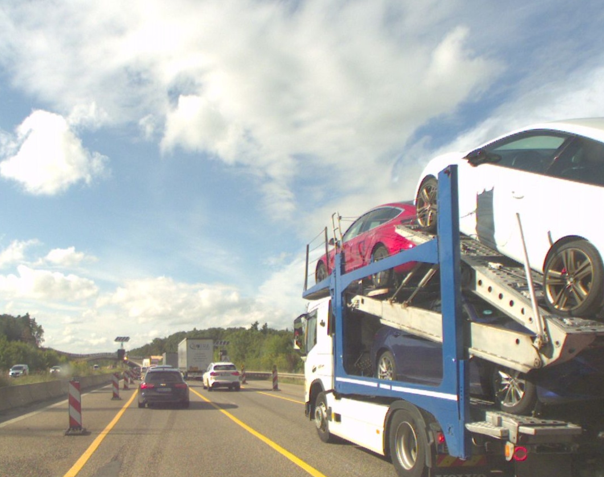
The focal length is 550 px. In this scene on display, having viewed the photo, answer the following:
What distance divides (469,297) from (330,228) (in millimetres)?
4658

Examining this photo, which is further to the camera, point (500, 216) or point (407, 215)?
point (407, 215)

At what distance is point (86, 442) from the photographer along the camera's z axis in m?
9.67

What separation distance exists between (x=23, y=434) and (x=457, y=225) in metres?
9.45

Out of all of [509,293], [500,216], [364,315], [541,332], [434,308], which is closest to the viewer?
[541,332]

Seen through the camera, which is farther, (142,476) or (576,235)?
(142,476)

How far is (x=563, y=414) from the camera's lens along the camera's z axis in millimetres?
6356

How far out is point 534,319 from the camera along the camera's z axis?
531 cm

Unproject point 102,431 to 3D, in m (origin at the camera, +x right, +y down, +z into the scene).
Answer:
(-4.47, 4.24, 11.49)

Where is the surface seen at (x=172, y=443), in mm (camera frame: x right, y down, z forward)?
(-2425, 3820, 9928)

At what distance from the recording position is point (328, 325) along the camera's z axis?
409 inches

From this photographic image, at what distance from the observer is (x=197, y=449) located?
9.32 m

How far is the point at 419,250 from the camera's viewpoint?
23.0ft

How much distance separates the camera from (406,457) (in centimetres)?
708

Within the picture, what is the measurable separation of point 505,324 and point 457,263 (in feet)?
2.66

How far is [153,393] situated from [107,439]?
745cm

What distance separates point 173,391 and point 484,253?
45.3 feet

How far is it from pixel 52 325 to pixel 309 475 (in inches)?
272

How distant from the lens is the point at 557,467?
6.04 m

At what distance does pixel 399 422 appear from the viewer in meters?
7.38

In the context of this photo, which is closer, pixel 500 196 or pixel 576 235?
pixel 576 235

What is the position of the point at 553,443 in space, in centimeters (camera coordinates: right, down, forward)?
(215, 182, 536)

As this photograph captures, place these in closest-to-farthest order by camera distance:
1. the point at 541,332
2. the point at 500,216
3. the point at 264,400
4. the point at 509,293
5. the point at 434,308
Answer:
the point at 541,332 < the point at 509,293 < the point at 500,216 < the point at 434,308 < the point at 264,400
